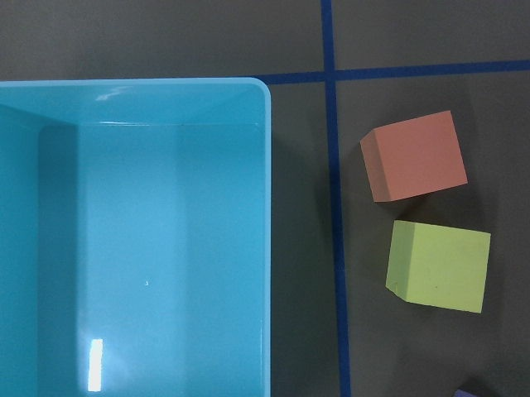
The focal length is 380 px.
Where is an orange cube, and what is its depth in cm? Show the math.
Position in the image: (412, 157)
Opposite edges: (367, 168), (458, 146)
Size in pixels = sqrt((458 - 367)^2 + (168 - 146)^2) = 94 px
Physical size ≈ 7.6 cm
Distance from the camera = focal length * physical size / size in pixels = 380 * 7.6 / 94 = 30.7 cm
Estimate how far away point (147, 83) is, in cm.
27.1
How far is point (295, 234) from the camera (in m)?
0.366
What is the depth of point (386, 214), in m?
0.363
